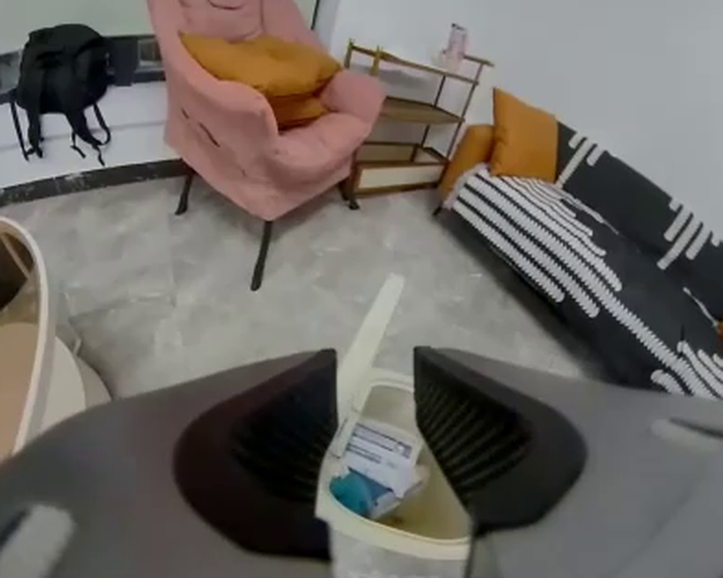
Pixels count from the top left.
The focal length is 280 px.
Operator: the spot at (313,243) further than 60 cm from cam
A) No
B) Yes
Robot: B) Yes
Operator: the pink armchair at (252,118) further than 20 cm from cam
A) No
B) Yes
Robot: B) Yes
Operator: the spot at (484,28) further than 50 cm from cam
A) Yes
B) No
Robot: A) Yes
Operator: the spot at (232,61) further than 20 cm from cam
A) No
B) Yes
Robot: B) Yes
